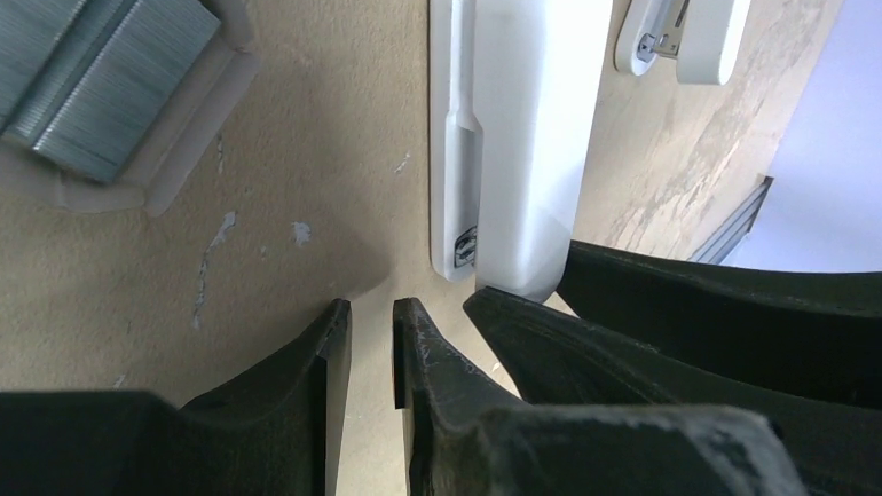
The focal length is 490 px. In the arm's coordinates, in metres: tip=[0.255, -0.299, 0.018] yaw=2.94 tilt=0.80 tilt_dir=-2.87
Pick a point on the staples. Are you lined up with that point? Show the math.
Staples: pixel (60, 49)
Where the gripper would land if lowered straight down: (357, 294)
Error right in the image ≈ -0.060 m
Error up in the image ≈ 0.081 m
Image right, in the arm's axes = (cos(yaw), sin(yaw)) = (cos(2.94), sin(2.94)) = (-0.980, 0.200)
Image up, in the arm's axes = (-sin(yaw), cos(yaw)) = (-0.200, -0.980)
Move = error right × image right + error up × image up = -0.060 × (-0.980, 0.200) + 0.081 × (-0.200, -0.980) = (0.043, -0.091) m
Target = tip + move = (0.255, -0.299) + (0.043, -0.091) = (0.298, -0.390) m
Distance to move = √(0.043² + (-0.091)²) = 0.101 m
Lined up (within 0.02 m)? 0.101 ≥ 0.02, so no
